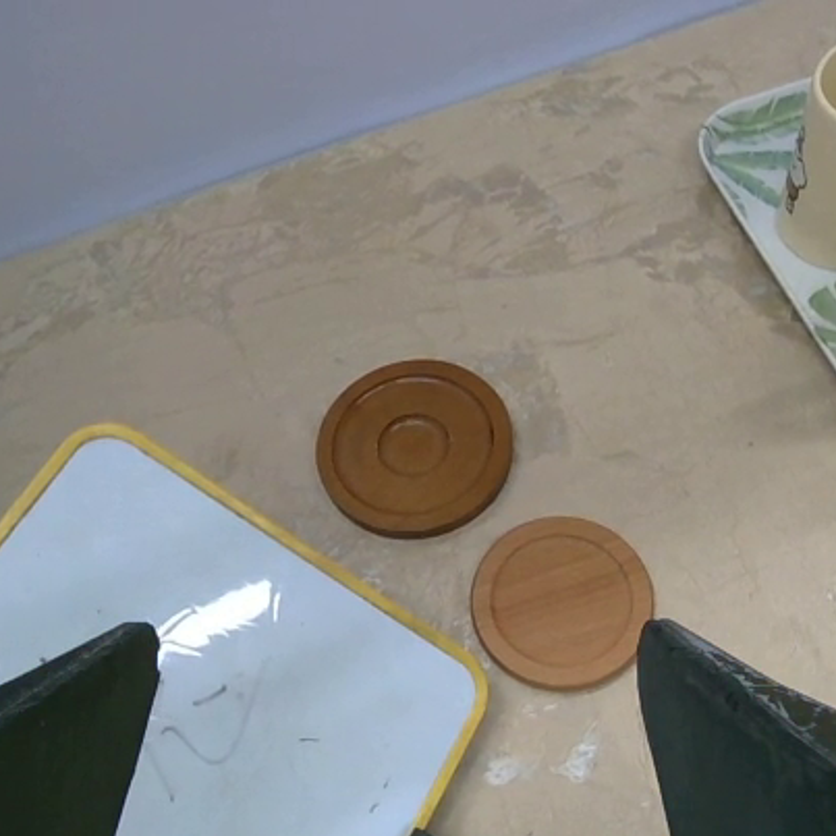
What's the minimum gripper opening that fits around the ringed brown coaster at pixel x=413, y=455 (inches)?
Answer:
~4.2 inches.
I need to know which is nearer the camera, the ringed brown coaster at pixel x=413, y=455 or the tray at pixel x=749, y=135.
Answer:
The ringed brown coaster.
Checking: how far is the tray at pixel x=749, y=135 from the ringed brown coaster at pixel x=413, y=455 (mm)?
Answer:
~312 millimetres.
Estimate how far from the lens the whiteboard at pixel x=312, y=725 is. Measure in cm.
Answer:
~33.5 centimetres.
